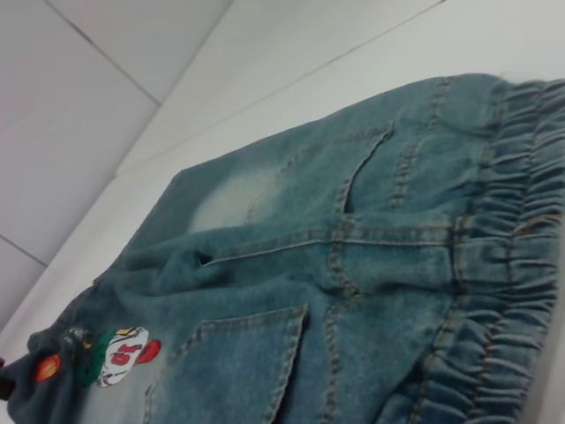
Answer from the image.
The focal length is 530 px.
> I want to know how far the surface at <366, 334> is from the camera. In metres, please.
~0.279 metres.
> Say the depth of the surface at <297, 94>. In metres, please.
~0.589 metres.
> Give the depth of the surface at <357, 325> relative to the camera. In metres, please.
~0.288 metres.
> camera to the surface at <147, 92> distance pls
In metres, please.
~1.061 metres.
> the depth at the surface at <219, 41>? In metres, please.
~1.082 metres.
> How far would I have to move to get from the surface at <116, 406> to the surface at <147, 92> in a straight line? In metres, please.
~0.763 metres.
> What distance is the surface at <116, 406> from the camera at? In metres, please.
~0.420 metres.
